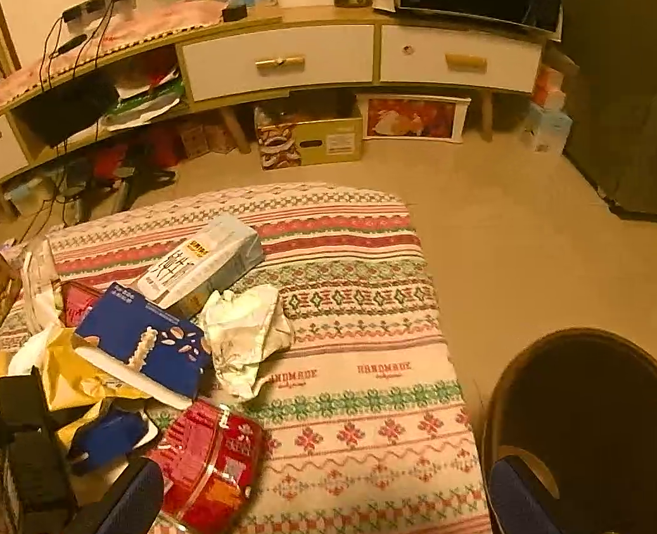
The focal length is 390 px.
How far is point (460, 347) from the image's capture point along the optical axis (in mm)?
635

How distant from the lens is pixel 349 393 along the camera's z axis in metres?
0.257

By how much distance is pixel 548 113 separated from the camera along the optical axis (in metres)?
1.021

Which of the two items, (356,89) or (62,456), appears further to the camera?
(356,89)

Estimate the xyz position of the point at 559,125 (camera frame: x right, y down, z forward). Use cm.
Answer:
(72.0, -48.9, 103.5)

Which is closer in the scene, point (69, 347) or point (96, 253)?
point (69, 347)

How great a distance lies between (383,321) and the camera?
0.305 m

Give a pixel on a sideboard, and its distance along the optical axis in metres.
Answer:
[282, 61], 0.877 metres

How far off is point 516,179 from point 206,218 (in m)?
0.909

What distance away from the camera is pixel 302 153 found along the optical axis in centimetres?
100.1

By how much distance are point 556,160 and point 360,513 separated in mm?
1262

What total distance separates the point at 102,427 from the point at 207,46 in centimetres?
90.3

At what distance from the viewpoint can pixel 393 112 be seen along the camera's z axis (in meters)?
1.064

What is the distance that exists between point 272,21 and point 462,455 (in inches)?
37.57

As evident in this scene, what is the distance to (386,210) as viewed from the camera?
15.67 inches

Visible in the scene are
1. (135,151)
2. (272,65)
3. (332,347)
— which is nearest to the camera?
(332,347)

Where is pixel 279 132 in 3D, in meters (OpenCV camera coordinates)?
(-0.122, -0.347, 0.956)

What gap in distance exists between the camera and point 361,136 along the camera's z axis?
99.1 centimetres
